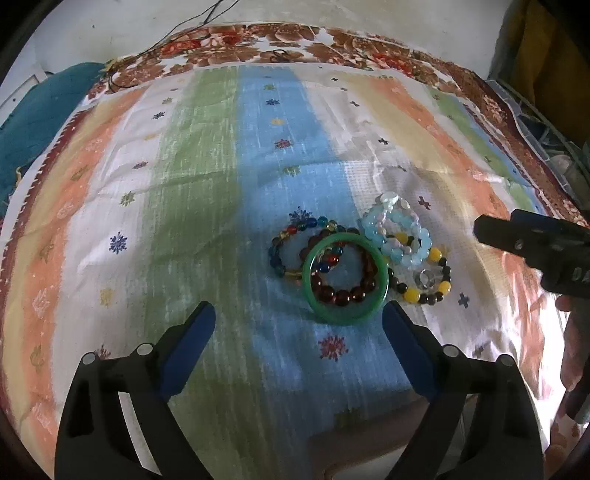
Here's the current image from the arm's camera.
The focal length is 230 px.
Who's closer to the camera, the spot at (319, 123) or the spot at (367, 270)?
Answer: It's the spot at (367, 270).
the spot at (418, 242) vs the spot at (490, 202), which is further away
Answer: That's the spot at (490, 202).
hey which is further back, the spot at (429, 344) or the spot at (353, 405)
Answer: My answer is the spot at (353, 405).
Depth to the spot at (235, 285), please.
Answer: Around 17cm.
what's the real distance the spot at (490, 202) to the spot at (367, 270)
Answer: Estimated: 28cm.
